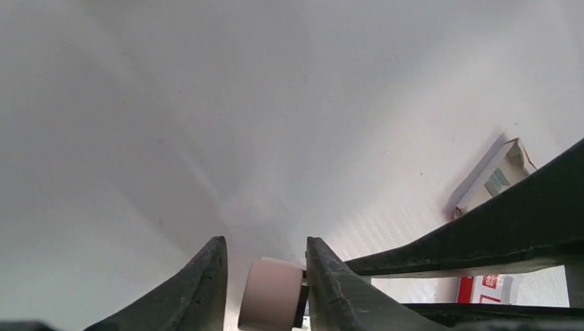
[request] Quick one: point <64, 314> or point <313, 93>, which is farther out from the camera?
[reply] Point <313, 93>
[request] how about point <481, 268>, is it farther than 6.7 centimetres from the camera
Return a boolean.
[reply] True
[request] What is the distance between point <313, 93> and point <154, 277>, measured point to point? Round it. Say it as you would aloud.
[reply] Eleven centimetres
[request] What's the camera's distance to point <284, 67>? Round it. Say it as you would aloud.
[reply] Twenty-one centimetres
[request] Need to know how much deeper point <395, 182> is than point <154, 277>. Round it. Say it as you would aloud.
[reply] Seven centimetres
[request] 60 centimetres — is point <549, 60> closer than that to the camera? Return a boolean.
[reply] True
